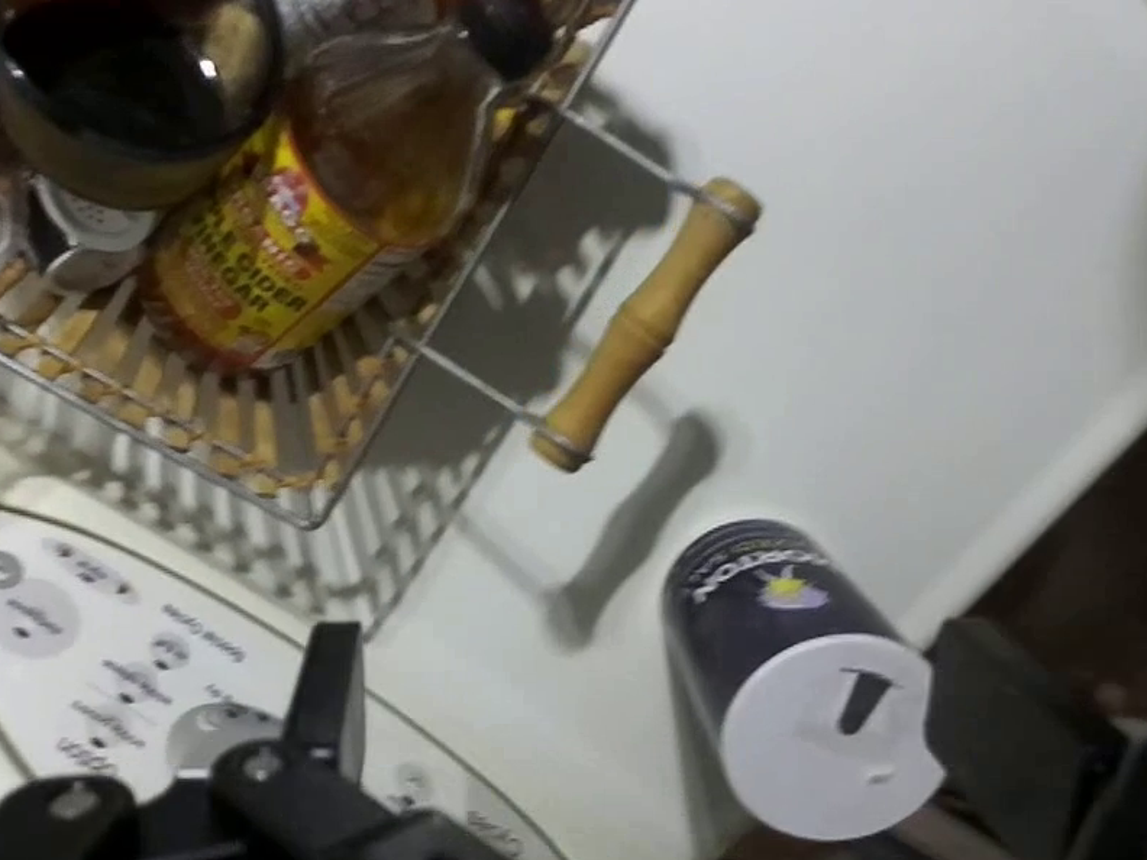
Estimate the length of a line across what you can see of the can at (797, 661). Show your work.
Physical size: about 14.9 cm
Opposite edges: (731, 522), (879, 830)
Apparent size = sqrt((879 - 731)^2 + (830 - 522)^2) = 342 px
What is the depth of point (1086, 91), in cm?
44.5
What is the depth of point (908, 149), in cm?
45.0
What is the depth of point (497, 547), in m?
0.511
